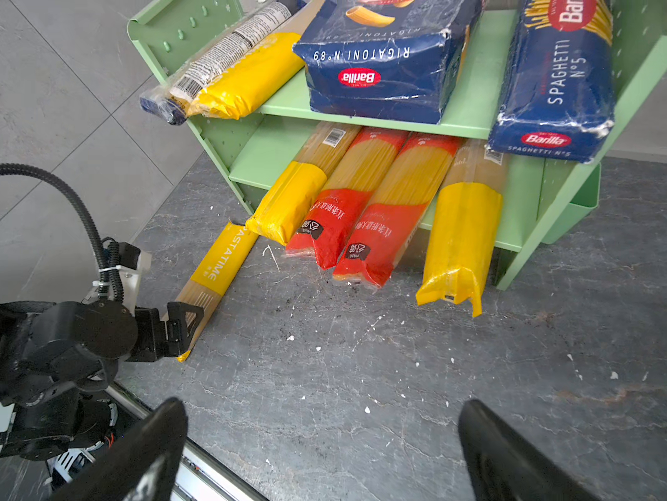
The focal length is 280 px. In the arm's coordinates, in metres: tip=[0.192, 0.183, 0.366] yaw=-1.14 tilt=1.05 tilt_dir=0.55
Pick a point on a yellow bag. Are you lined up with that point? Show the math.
Yellow bag: pixel (470, 195)
Where the gripper would land if lowered straight down: (379, 438)
Gap right in the picture ≈ 0.142 m
Gap up in the picture ≈ 0.237 m
Picture right, in the arm's axes = (cos(yaw), sin(yaw)) = (cos(-1.14), sin(-1.14)) = (0.418, -0.909)
Picture up, in the arm's axes = (-sin(yaw), cos(yaw)) = (0.909, 0.418)
Move = gap right * picture right + gap up * picture up = 0.142 * (0.418, -0.909) + 0.237 * (0.909, 0.418) = (0.275, -0.030) m
Target = tip + move = (0.192, 0.183) + (0.275, -0.030) = (0.467, 0.153) m
Length of the move = sqrt(0.275^2 + (-0.030)^2) = 0.277 m
Lined up (within 0.02 m)? 0.277 >= 0.02, so no
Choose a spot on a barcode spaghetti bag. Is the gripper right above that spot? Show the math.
Barcode spaghetti bag: pixel (326, 228)
Where the gripper would land if lowered straight down: (379, 438)
Gap right in the picture ≈ -0.042 m
Gap up in the picture ≈ 0.214 m
Picture right, in the arm's axes = (cos(yaw), sin(yaw)) = (cos(-1.14), sin(-1.14)) = (0.418, -0.909)
Picture up, in the arm's axes = (-sin(yaw), cos(yaw)) = (0.909, 0.418)
Move = gap right * picture right + gap up * picture up = -0.042 * (0.418, -0.909) + 0.214 * (0.909, 0.418) = (0.177, 0.128) m
Target = tip + move = (0.192, 0.183) + (0.177, 0.128) = (0.369, 0.311) m
Length of the move = sqrt(0.177^2 + 0.128^2) = 0.218 m
Lined up (within 0.02 m)? 0.218 >= 0.02, so no
